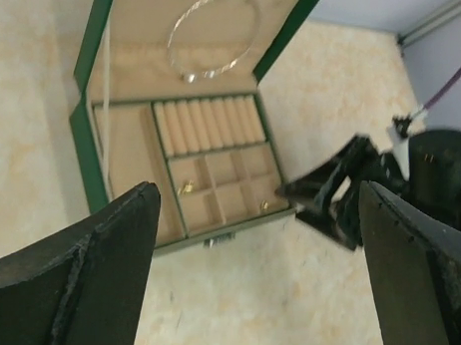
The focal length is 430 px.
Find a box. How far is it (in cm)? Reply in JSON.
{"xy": [202, 6], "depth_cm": 42.3}
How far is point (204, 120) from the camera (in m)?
0.510
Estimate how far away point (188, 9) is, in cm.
41.8
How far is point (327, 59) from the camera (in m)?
0.769
